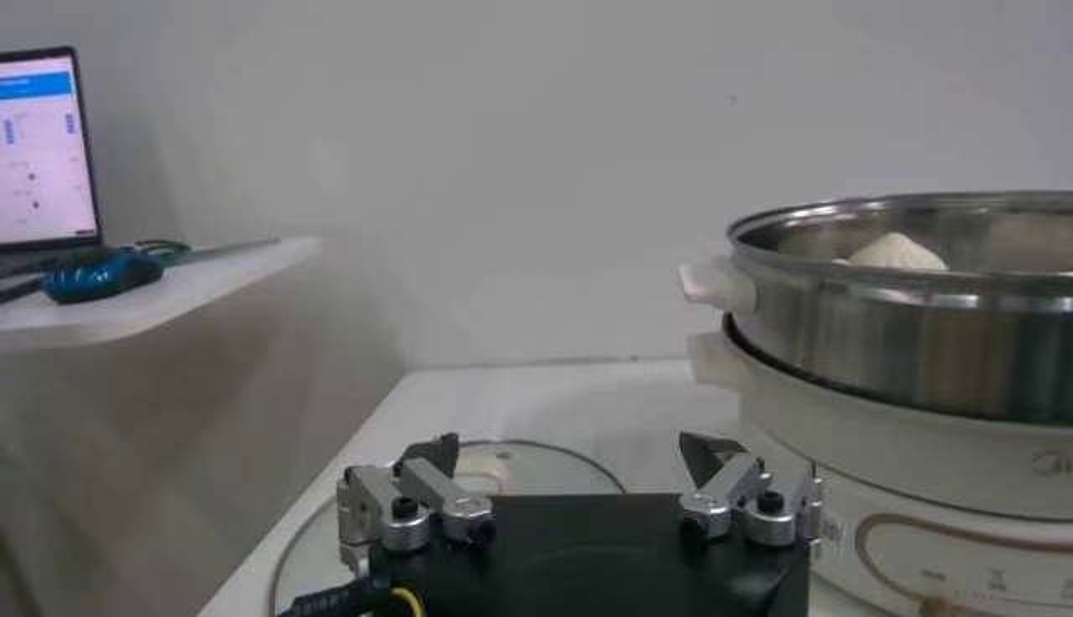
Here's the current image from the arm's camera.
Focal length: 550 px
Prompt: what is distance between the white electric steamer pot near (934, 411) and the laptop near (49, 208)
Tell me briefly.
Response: 92.6 centimetres or so.

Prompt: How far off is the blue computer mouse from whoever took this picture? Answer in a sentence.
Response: The blue computer mouse sits about 43.2 centimetres away.

